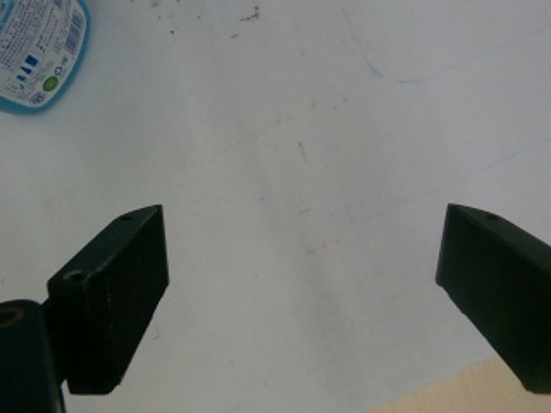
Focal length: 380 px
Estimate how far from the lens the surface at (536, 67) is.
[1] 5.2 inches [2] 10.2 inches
[2] 10.2 inches

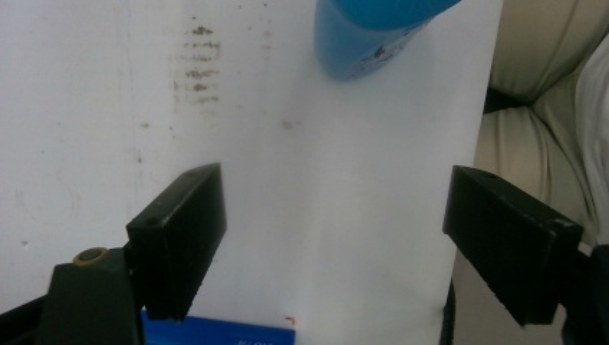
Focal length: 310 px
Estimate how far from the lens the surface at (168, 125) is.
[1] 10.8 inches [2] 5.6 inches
[1] 10.8 inches

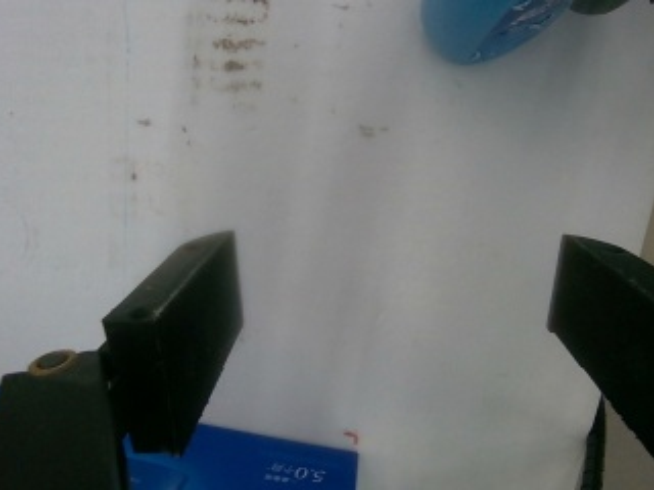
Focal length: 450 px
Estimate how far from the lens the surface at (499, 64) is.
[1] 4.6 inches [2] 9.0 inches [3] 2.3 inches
[2] 9.0 inches

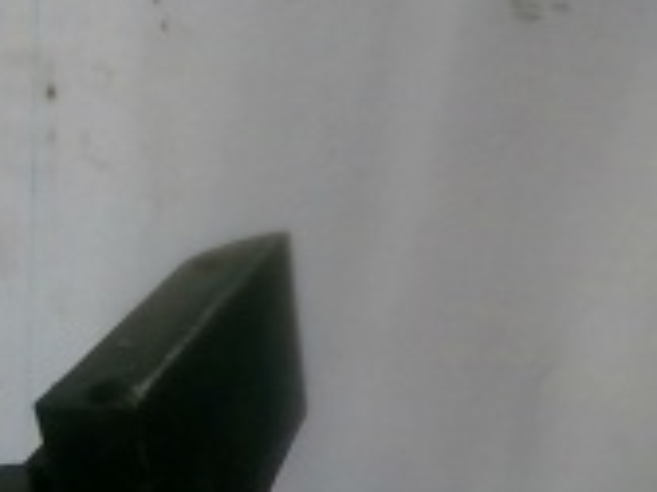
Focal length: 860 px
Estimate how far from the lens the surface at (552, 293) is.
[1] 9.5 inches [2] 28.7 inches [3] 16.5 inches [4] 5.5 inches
[1] 9.5 inches

